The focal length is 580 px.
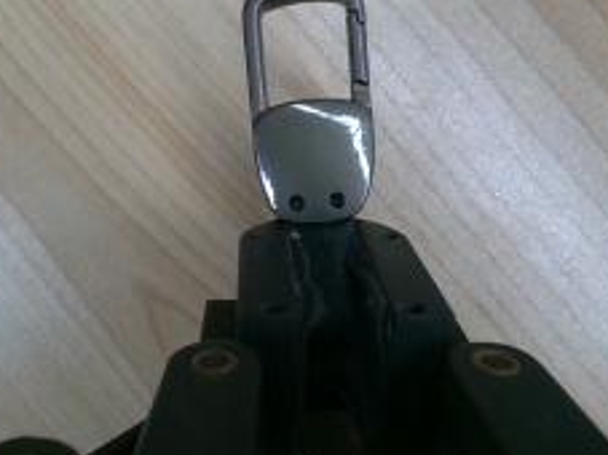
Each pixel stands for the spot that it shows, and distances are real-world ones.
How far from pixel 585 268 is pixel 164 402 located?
4.31 inches

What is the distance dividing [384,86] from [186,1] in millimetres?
50

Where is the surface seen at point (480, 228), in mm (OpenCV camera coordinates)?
(40, 0, 137)

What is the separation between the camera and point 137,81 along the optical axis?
13.3 centimetres

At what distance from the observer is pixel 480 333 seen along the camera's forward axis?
137 millimetres

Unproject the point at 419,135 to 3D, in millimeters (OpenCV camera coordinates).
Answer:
(26, -21, 136)

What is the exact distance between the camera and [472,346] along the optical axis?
0.078 metres

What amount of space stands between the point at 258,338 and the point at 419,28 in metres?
0.089

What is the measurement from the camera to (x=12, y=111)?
13.2 centimetres

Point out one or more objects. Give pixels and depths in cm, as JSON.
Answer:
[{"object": "key clip", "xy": [309, 116], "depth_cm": 8.8}]

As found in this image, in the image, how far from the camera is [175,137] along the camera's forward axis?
0.134 metres

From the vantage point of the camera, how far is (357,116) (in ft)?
0.289

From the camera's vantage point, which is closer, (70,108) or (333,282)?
(333,282)

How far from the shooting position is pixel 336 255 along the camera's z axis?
0.312 feet

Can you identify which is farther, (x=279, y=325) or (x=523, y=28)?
(x=523, y=28)

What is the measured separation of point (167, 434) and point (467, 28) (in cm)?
11.4

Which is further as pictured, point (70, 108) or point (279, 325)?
point (70, 108)

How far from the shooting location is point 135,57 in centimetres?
13.3
